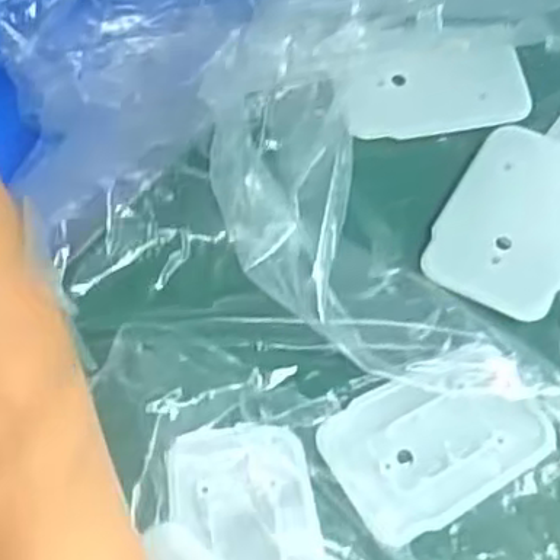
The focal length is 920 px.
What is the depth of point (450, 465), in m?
0.282
